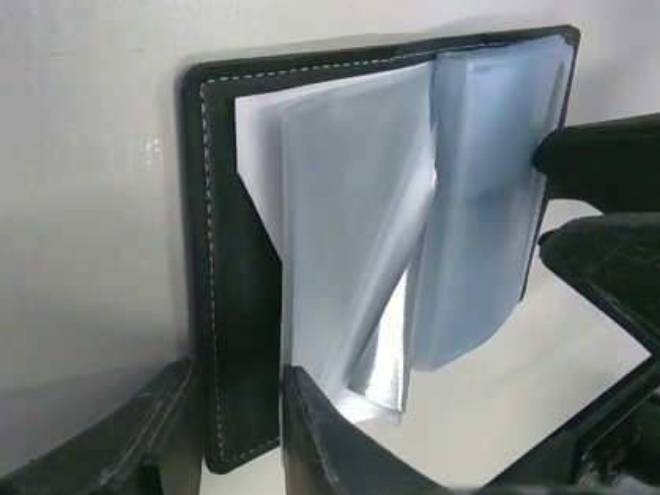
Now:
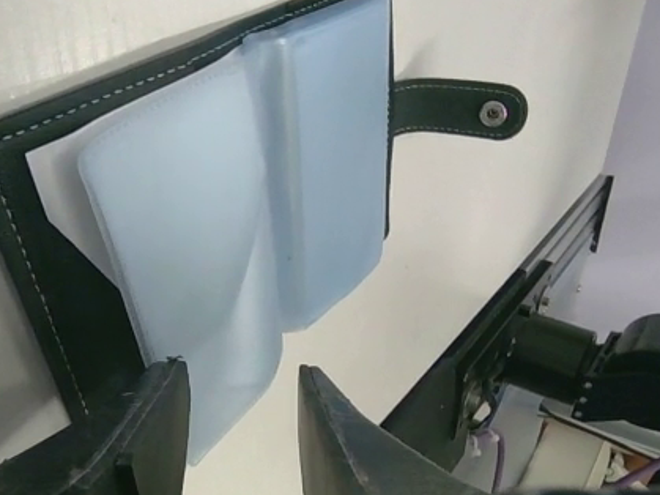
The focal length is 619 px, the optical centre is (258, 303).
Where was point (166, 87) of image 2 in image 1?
[366, 76]
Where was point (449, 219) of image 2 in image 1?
hidden
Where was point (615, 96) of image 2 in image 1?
out of view
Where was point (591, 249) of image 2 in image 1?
out of view
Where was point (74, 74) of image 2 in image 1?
[291, 42]
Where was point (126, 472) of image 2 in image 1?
on the gripper
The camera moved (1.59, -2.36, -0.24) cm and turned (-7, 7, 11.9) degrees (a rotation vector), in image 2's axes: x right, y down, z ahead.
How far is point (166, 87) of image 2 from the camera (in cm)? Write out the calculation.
Same point in image 1: (366, 76)
Lens distortion: small
With the camera's turn undone = (366, 76) rotated by (7, -7, -11.9) degrees = (234, -22)
Disparity in y = -22 - 87 = -109 px
Pixels from centre = -22 - 303 = -325 px
Depth = (focal length · move down - pixels from centre · move ahead) / disparity = (619 · (-2.36) - (-325) · (-0.24)) / (-109) = (-1460.84 - 78) / (-109) = -1538.84 / (-109) = 14.1 cm
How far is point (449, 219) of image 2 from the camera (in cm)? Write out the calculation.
Same point in image 1: hidden, so can't triangulate
Estimated depth ≈ 32.6 cm
